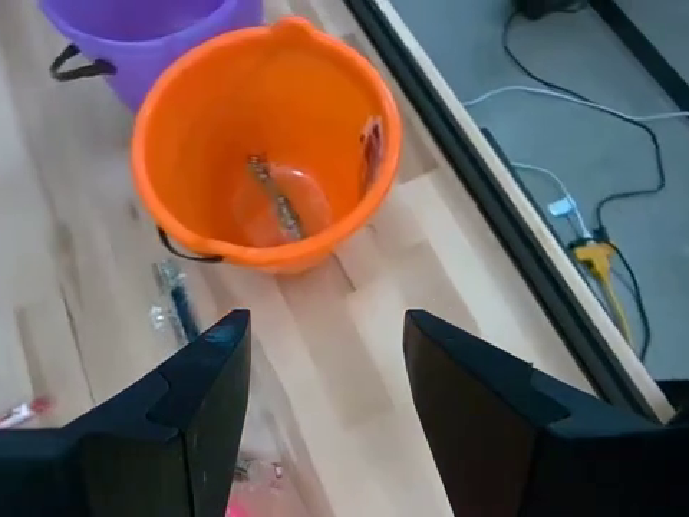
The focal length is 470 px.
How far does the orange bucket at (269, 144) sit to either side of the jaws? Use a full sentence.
The side offset from the fingertips to the orange bucket works out to 33 mm left.
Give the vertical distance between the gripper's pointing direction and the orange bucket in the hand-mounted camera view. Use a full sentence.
In end-effector coordinates, the vertical delta from the gripper's pointing axis to the orange bucket is 5 mm up.
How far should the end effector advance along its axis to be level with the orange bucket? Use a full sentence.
The remaining forward travel before the fingers are even with the orange bucket is 302 mm.
